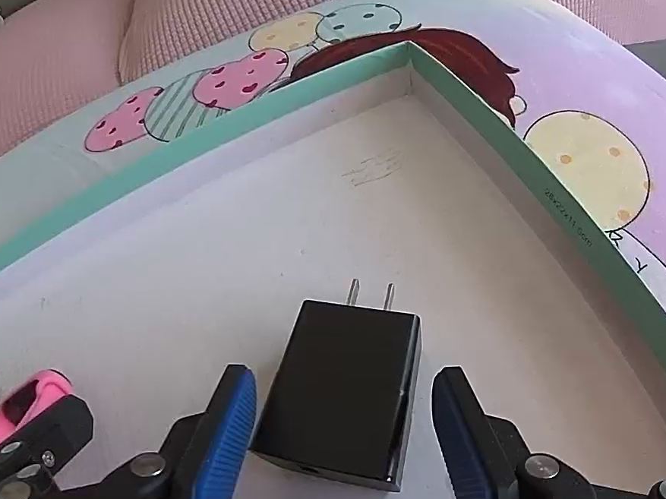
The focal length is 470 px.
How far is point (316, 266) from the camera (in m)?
0.184
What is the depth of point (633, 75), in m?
0.215
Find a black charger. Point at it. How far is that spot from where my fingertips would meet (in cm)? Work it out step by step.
Where the fingertips would meet: at (343, 383), depth ≈ 12.9 cm
Black charger: at (342, 394), depth ≈ 12.4 cm
Forward = object depth − fingertip depth = 12.4 − 12.9 = -0.5 cm
Right of the fingertips ≈ 0.0 cm
Down from the fingertips ≈ 0.2 cm
Total distance = √(forward² + right² + down²) = √((-0.5)² + 0.0² + 0.2²) = 0.5 cm
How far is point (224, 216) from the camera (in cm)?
20.6
